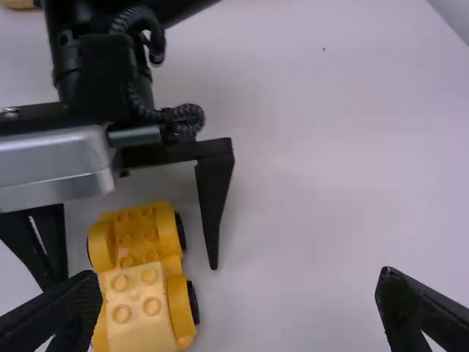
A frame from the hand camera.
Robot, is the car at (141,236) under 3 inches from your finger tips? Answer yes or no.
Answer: No.
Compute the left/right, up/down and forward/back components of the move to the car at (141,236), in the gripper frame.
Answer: 2.5 inches to the left, then 1.7 inches down, then 3.3 inches forward.
